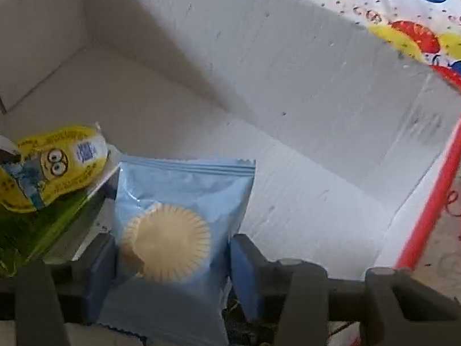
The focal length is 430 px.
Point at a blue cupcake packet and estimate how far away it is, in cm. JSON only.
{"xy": [177, 247], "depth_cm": 14.1}
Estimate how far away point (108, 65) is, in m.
0.333
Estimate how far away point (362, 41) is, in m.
0.187
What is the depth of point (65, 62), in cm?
33.9
